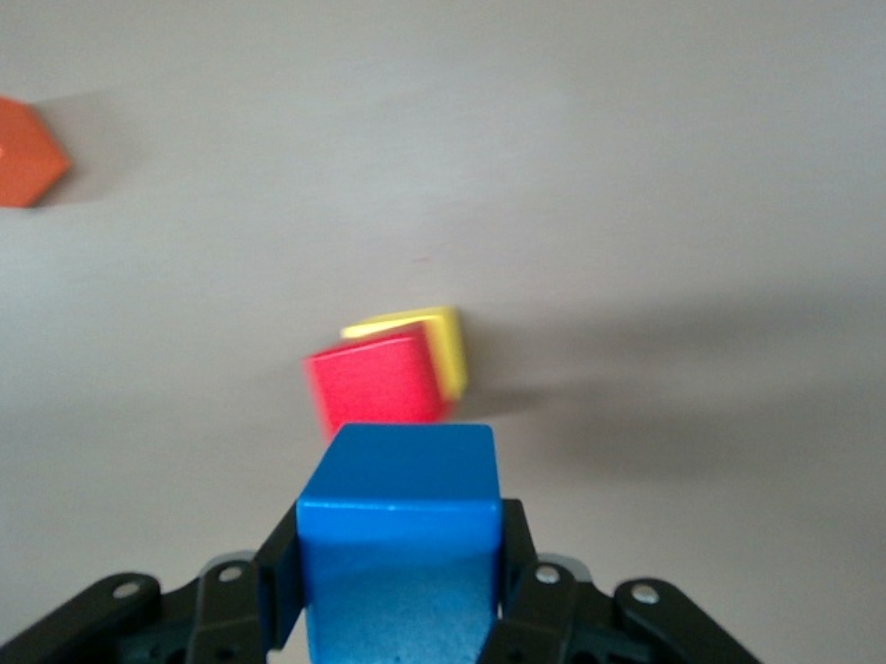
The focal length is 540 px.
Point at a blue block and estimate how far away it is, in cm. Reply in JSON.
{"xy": [398, 511], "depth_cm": 12.8}
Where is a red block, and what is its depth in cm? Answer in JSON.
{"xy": [377, 379], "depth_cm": 23.4}
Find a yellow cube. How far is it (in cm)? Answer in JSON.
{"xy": [440, 318], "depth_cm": 30.8}
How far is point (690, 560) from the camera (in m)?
0.324
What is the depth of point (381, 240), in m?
0.321
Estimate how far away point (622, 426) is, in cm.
31.7
